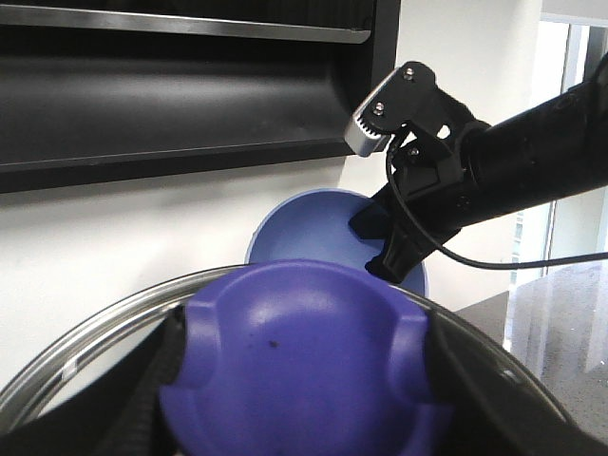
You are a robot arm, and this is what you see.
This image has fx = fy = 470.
Prompt: What's the distance from my viewpoint to point x=468, y=282, in cm? Answer in JSON.
Response: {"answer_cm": 79}

Prompt: between point x=368, y=192 and point x=171, y=97 which is further from camera
Answer in JSON.
Response: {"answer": "point x=368, y=192"}

Prompt: Distance of point x=468, y=282 relative to point x=171, y=97, in cm? Answer in JSON.
Response: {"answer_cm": 58}

Prompt: How far does the camera sit from point x=164, y=230, in cm? Answer in JSON.
Response: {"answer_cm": 49}

Prompt: How far is point x=146, y=122 to point x=368, y=192, in cm? Answer in JSON.
Response: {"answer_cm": 31}

Prompt: What distance is point x=146, y=122 from the camera at, in cm? Answer in JSON.
Response: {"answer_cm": 41}

